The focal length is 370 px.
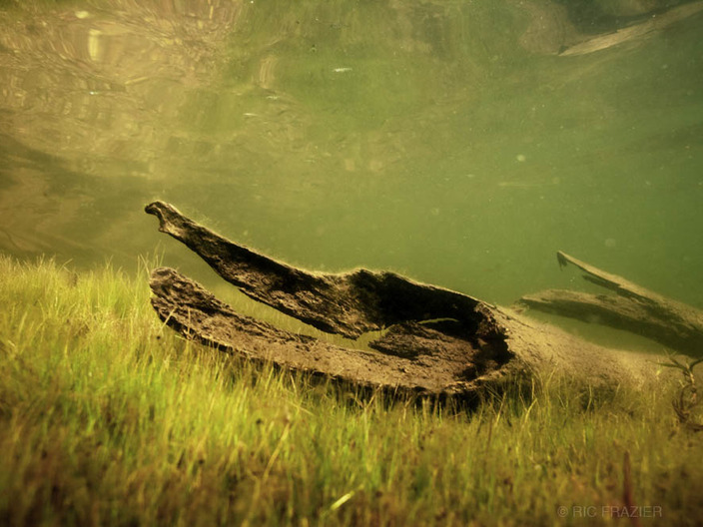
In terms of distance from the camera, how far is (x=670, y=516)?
1.49 m

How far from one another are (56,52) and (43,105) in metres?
4.75

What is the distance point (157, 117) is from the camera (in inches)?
717

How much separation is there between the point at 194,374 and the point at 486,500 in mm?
1810

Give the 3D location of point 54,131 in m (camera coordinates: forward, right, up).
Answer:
(18.06, -14.93, 6.64)

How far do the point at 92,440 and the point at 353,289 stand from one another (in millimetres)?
2376

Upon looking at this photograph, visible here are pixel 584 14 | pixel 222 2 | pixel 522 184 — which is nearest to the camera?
pixel 222 2

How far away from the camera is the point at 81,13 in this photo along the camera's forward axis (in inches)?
415

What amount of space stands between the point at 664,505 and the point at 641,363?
359 cm

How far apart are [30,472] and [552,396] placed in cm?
345

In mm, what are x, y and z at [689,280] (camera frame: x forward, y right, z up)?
(38109, 33653, -1742)

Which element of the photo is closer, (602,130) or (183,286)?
(183,286)

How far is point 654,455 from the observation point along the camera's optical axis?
81.3 inches

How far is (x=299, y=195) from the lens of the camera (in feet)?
120

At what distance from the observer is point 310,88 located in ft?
55.0

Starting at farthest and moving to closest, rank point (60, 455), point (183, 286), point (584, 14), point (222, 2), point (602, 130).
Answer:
point (602, 130), point (584, 14), point (222, 2), point (183, 286), point (60, 455)

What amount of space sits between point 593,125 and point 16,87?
101ft

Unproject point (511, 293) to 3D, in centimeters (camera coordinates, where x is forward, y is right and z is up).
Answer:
(3953, 1678, -320)

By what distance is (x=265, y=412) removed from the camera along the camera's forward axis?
6.93 ft

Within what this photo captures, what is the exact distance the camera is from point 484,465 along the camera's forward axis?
1957 millimetres

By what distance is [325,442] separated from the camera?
193cm

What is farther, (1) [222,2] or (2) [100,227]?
(2) [100,227]

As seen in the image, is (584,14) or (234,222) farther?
(234,222)
